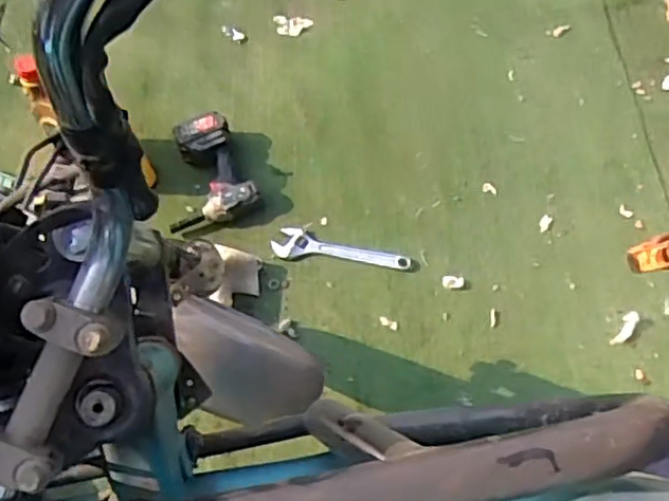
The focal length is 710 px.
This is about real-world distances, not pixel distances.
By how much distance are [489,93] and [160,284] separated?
138.3 cm

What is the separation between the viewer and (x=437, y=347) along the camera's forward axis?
4.688 feet

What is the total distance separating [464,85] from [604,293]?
0.66 m

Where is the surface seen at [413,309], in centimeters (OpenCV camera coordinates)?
(16.4, 12.2, 146.7)

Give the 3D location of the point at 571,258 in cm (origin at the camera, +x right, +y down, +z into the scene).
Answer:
(51.5, 1.7, 153.7)

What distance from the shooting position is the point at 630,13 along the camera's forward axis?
6.221 feet

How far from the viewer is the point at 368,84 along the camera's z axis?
1737 millimetres

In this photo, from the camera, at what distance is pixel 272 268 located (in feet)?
4.99

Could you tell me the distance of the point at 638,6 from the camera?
6.277ft

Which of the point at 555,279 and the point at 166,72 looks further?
the point at 166,72

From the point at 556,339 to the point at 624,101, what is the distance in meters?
0.69

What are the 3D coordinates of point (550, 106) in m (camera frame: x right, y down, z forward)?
(0.539, -0.360, 1.760)

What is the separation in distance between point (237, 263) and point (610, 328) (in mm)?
789

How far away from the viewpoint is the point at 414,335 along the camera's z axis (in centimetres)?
144.2

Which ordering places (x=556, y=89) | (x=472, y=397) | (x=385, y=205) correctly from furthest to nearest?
(x=556, y=89)
(x=385, y=205)
(x=472, y=397)

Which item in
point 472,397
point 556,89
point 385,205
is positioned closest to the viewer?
point 472,397

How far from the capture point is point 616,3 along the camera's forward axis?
1.90m

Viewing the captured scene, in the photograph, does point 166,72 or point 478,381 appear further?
point 166,72

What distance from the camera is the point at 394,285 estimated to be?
1.49 metres

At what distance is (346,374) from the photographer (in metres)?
1.41

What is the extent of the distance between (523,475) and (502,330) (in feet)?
3.46

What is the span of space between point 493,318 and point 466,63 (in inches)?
29.51

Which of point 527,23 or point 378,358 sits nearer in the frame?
point 378,358
